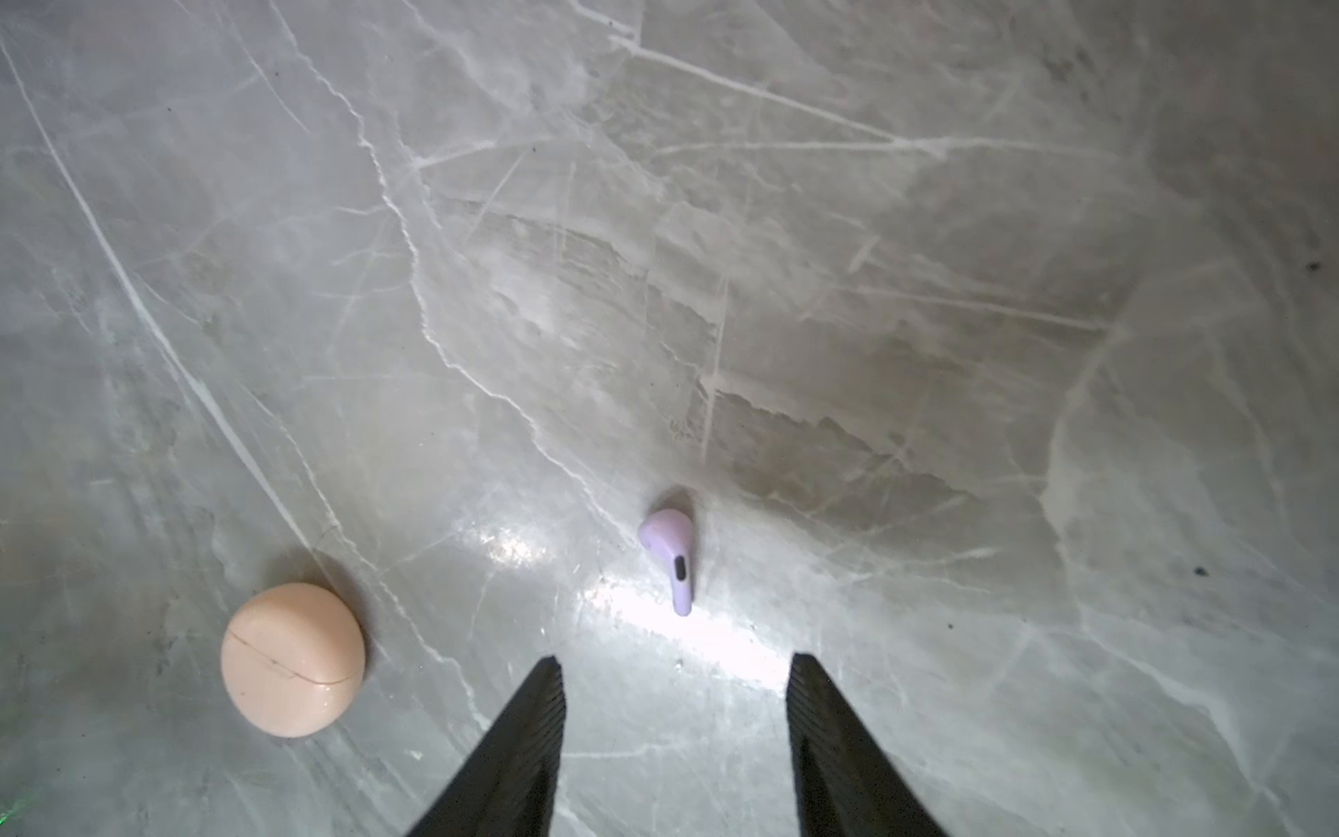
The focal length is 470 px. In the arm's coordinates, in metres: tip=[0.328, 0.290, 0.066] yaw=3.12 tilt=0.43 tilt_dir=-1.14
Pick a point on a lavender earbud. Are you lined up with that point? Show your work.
Lavender earbud: pixel (667, 530)
Spot straight below the gripper: (703, 574)
Error right in the image ≈ -0.011 m
Error up in the image ≈ 0.015 m
Image right, in the arm's axes = (cos(yaw), sin(yaw)) = (cos(3.12), sin(3.12)) = (-1.000, 0.022)
Image up, in the arm's axes = (-sin(yaw), cos(yaw)) = (-0.022, -1.000)
Move = error right · image right + error up · image up = -0.011 · (-1.000, 0.022) + 0.015 · (-0.022, -1.000) = (0.011, -0.015) m
Target = tip + move = (0.328, 0.290) + (0.011, -0.015) = (0.339, 0.275) m
Distance to move = √(0.011² + (-0.015)²) = 0.019 m
Lined up (within 0.02 m)? 0.019 < 0.02, so yes
